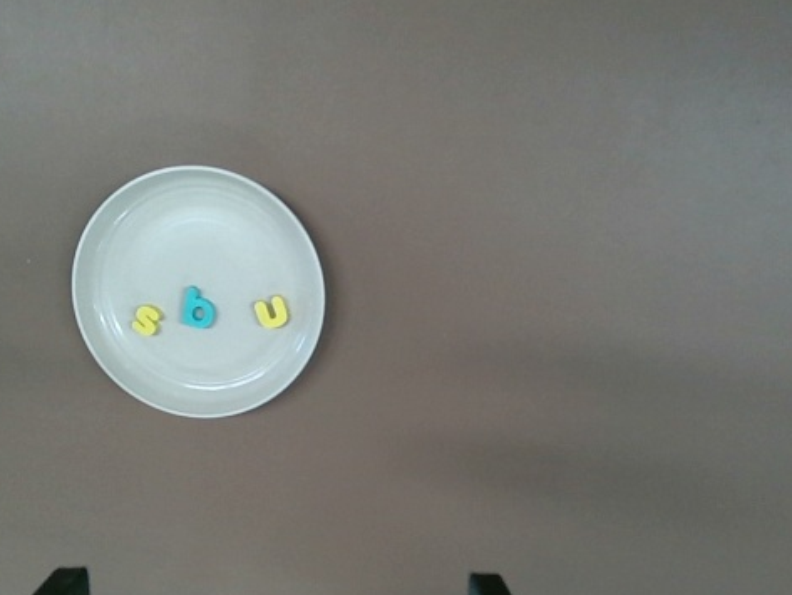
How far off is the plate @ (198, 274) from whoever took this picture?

20.5 inches

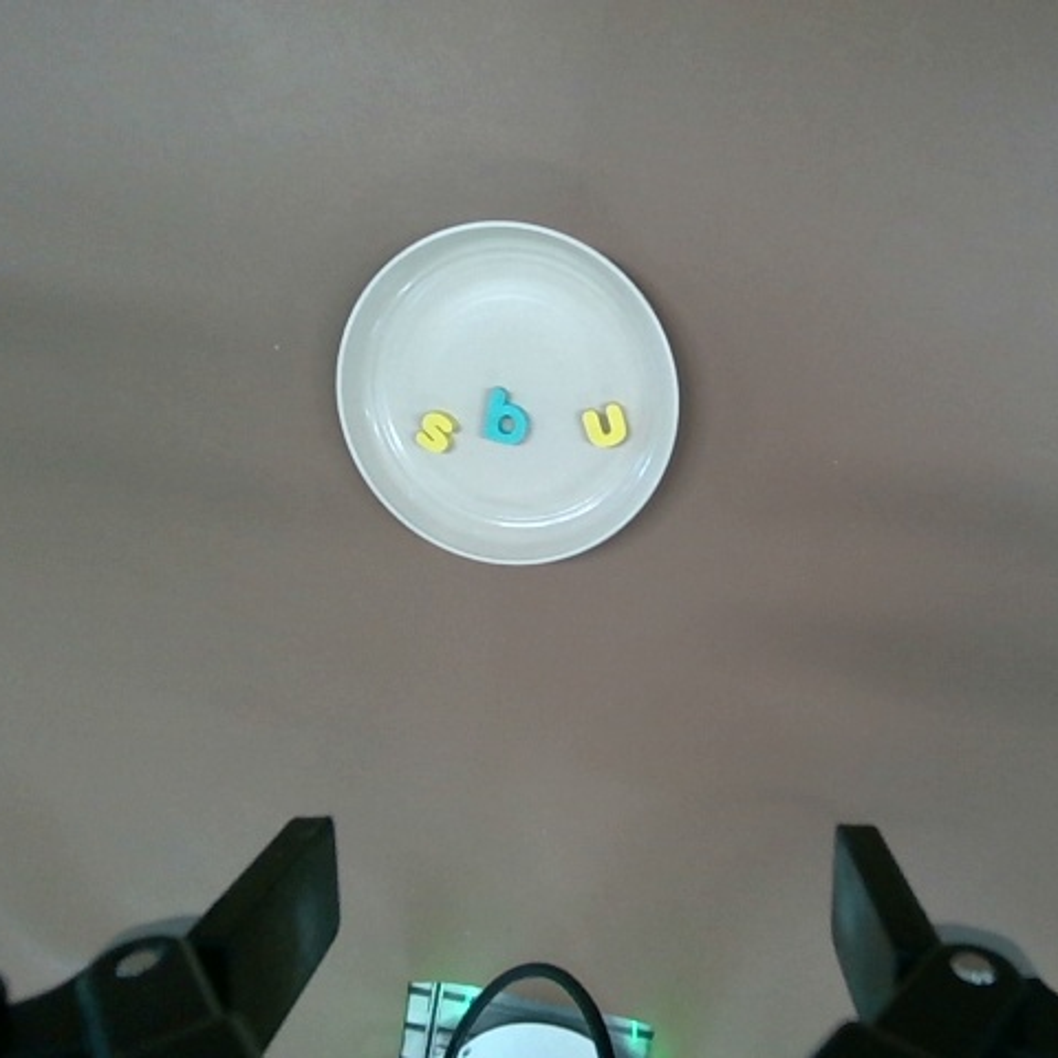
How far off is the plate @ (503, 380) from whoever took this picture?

20.0 inches

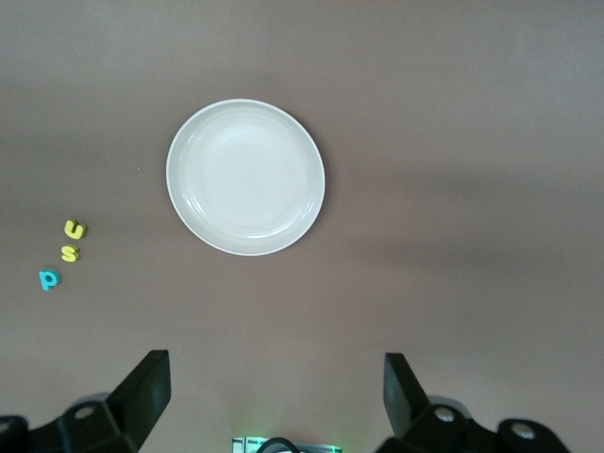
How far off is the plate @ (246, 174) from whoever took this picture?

18.6 inches

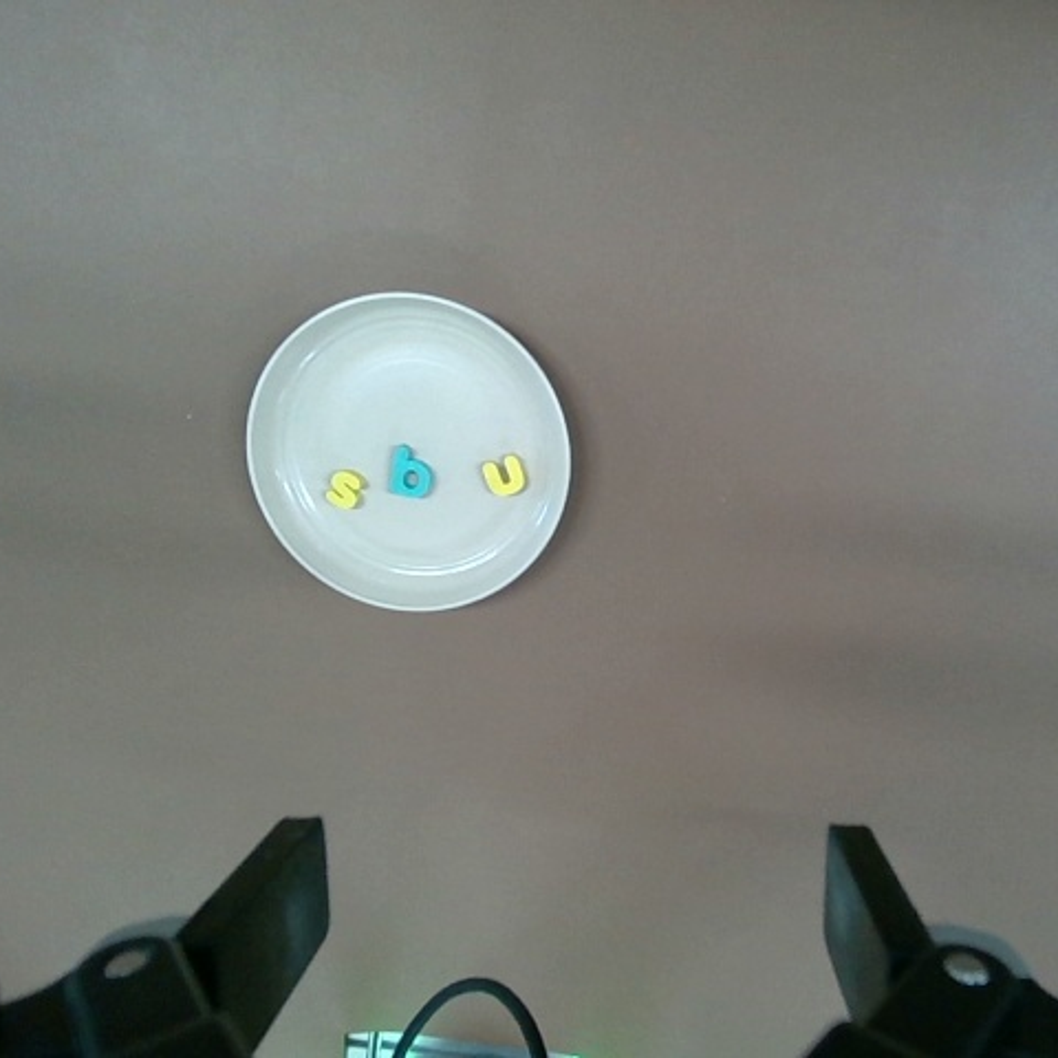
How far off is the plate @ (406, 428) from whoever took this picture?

21.3 inches

